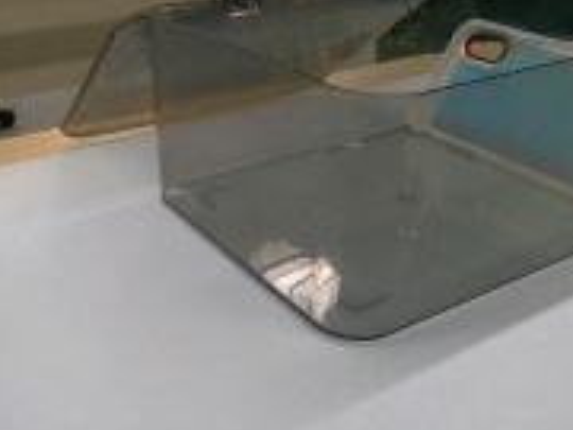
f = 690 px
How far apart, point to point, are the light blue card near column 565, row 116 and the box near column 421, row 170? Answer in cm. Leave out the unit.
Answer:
7.3
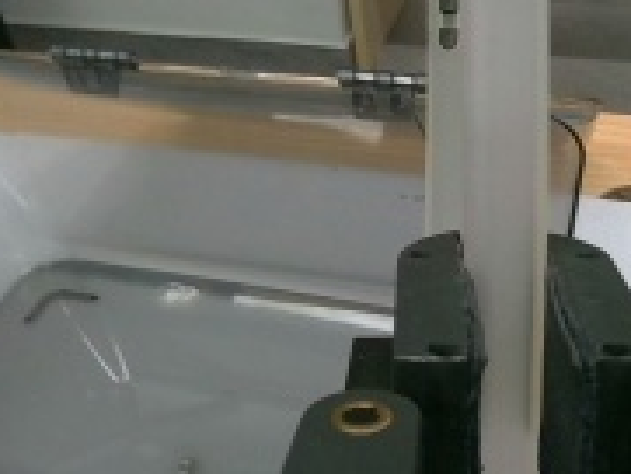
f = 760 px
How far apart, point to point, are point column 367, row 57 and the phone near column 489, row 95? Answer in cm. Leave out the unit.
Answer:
151.6
